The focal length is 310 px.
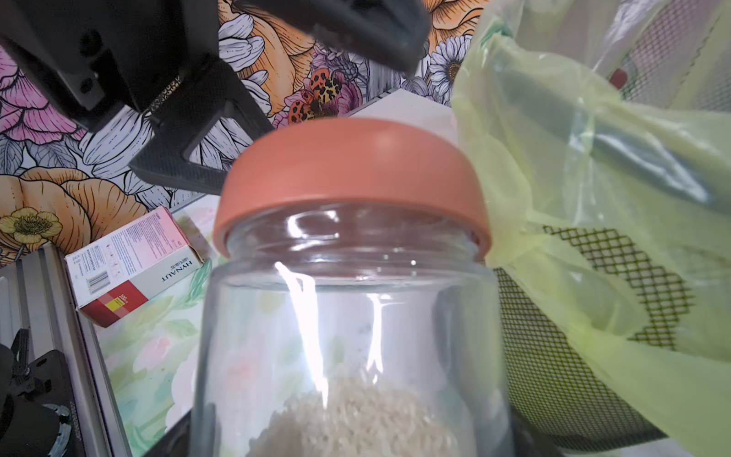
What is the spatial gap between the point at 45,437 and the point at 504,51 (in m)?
0.428

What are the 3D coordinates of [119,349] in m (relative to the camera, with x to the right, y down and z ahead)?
(-0.281, 0.129, 0.333)

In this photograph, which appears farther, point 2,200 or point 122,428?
point 2,200

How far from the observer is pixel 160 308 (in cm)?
36.4

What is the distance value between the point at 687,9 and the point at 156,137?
0.313 metres

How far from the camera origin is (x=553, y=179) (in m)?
0.106

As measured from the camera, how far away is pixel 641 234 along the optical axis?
0.321 ft

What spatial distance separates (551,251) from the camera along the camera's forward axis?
117 mm

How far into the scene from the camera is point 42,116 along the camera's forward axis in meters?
0.385

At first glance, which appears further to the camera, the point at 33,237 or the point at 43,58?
the point at 33,237

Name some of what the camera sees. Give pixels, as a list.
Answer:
- moldy rice (347, 437)

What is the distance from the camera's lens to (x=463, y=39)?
1.912ft

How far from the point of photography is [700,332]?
102 millimetres

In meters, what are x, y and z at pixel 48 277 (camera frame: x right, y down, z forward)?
(-0.436, 0.063, 0.398)

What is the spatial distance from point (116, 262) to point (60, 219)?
0.181 m

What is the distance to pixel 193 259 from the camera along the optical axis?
394 mm

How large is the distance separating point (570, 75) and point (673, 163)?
3.6cm

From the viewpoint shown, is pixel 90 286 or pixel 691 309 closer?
pixel 691 309
